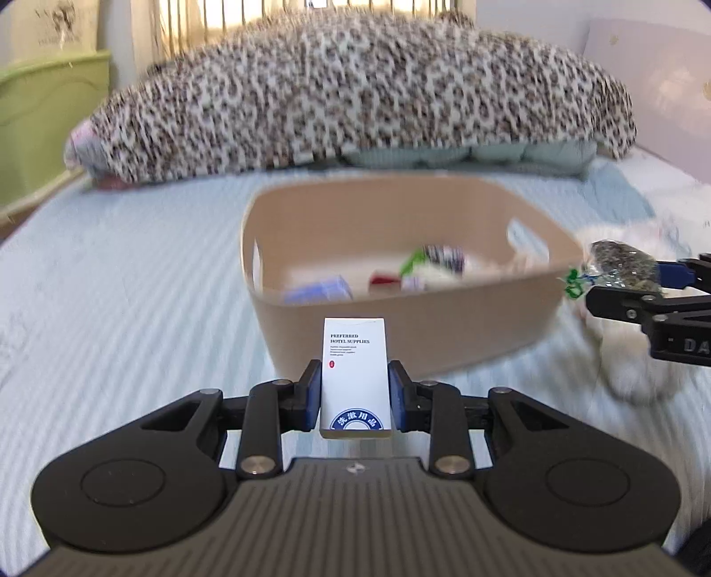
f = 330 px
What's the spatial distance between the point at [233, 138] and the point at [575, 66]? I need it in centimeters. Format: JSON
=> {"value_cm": 82.3}
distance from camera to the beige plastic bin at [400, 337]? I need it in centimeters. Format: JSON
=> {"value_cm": 22.7}
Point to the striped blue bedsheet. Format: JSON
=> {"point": [110, 289]}
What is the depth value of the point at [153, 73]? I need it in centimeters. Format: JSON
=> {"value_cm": 101.7}
